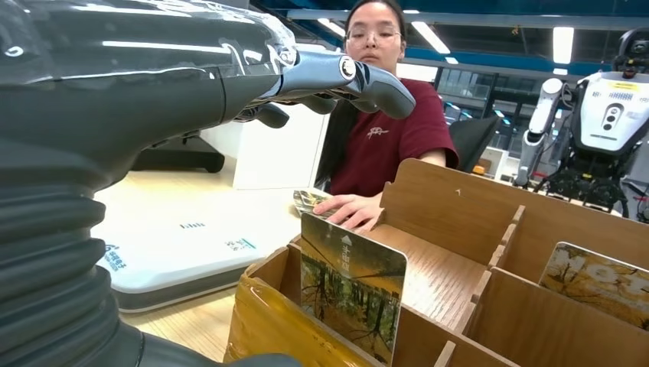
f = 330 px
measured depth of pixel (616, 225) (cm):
20.2
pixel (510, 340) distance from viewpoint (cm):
17.1
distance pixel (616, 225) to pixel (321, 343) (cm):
19.7
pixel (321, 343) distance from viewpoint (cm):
14.2
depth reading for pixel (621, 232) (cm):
20.1
